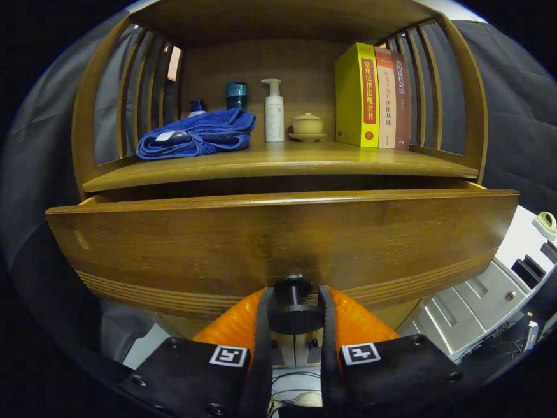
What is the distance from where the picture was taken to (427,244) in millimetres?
134

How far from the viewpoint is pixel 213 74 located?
46.1 centimetres

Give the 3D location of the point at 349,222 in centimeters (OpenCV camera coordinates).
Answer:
(4.3, 0.9, 12.1)

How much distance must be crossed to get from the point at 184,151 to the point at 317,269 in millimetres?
277

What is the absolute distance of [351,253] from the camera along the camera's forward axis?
131 mm

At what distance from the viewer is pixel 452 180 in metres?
0.217

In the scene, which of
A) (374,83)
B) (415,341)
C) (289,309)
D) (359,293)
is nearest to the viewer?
(415,341)

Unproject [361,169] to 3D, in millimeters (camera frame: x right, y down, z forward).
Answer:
(85, -47, 202)

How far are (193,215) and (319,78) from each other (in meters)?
0.578

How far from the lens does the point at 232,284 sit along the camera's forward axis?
13.8 centimetres

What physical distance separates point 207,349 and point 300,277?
86 mm

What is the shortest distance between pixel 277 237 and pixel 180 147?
0.260 metres

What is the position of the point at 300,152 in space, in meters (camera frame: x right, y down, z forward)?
(0.029, -0.088, 0.272)

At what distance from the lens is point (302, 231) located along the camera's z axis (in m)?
0.121

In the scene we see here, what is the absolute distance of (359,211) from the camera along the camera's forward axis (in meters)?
0.118

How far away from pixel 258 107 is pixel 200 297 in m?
0.540

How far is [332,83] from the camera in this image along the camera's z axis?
47.7 cm

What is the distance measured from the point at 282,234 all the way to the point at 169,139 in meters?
0.273

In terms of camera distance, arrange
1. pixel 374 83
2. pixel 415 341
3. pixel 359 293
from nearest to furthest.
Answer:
1. pixel 415 341
2. pixel 359 293
3. pixel 374 83

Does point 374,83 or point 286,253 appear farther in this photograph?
point 374,83

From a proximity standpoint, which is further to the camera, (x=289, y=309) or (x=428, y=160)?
(x=428, y=160)

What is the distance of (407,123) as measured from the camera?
354 mm

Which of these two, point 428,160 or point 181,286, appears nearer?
point 181,286
